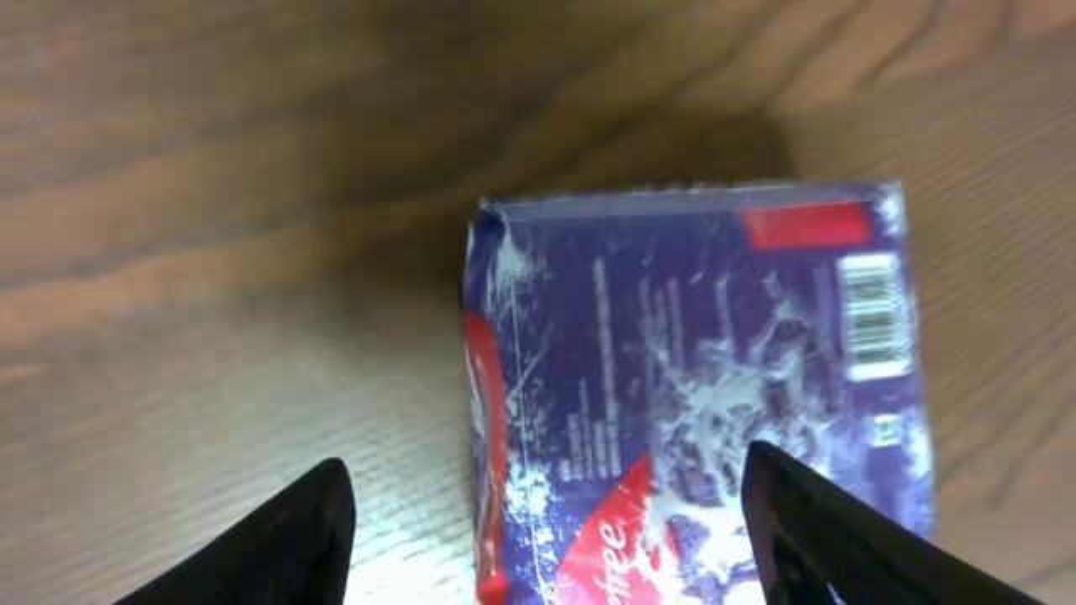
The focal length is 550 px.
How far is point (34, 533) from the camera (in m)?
0.146
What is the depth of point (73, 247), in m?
0.148
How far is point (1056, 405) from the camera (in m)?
0.232
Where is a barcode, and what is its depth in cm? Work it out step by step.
Position in the image: (876, 301)
Edge pixels: (868, 254), (881, 377)
Size in pixels = sqrt((881 - 868)**2 + (377 - 254)**2) = 124 px
True size ~ 3.3 cm
Depth = focal length * true size / size in pixels = 550 * 3.3 / 124 = 14.6 cm
